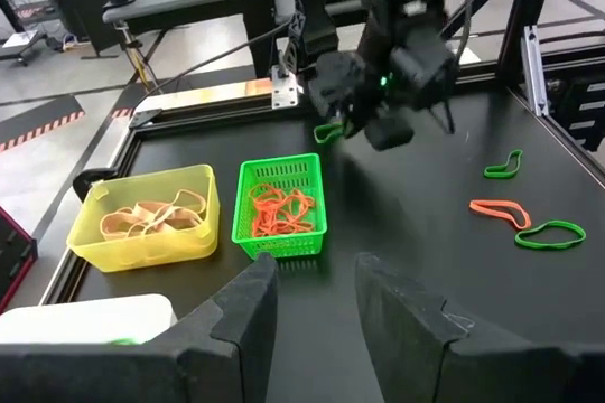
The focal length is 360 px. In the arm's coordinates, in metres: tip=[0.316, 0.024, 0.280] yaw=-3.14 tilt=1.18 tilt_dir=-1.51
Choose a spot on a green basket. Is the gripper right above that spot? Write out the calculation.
Green basket: at (289, 172)
Spot straight below the gripper: below the image
Gap right in the image ≈ -0.041 m
Gap up in the image ≈ 0.361 m
Image right, in the arm's axes = (cos(yaw), sin(yaw)) = (cos(-3.14), sin(-3.14)) = (-1.000, -0.002)
Image up, in the arm's axes = (-sin(yaw), cos(yaw)) = (0.002, -1.000)
Move = gap right · image right + gap up · image up = -0.041 · (-1.000, -0.002) + 0.361 · (0.002, -1.000) = (0.042, -0.361) m
New position = tip + move = (0.316, 0.024) + (0.042, -0.361) = (0.358, -0.337) m
Distance to move = √(0.042² + (-0.361)²) = 0.363 m
Lined up (within 0.02 m)? 0.363 ≥ 0.02, so no
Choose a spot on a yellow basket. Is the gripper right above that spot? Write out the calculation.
Yellow basket: at (118, 255)
Spot straight below the gripper: below the image
Gap right in the image ≈ -0.268 m
Gap up in the image ≈ 0.232 m
Image right, in the arm's axes = (cos(yaw), sin(yaw)) = (cos(-3.14), sin(-3.14)) = (-1.000, -0.002)
Image up, in the arm's axes = (-sin(yaw), cos(yaw)) = (0.002, -1.000)
Move = gap right · image right + gap up · image up = -0.268 · (-1.000, -0.002) + 0.232 · (0.002, -1.000) = (0.268, -0.231) m
New position = tip + move = (0.316, 0.024) + (0.268, -0.231) = (0.584, -0.207) m
Distance to move = √(0.268² + (-0.231)²) = 0.354 m
Lined up (within 0.02 m)? 0.354 ≥ 0.02, so no
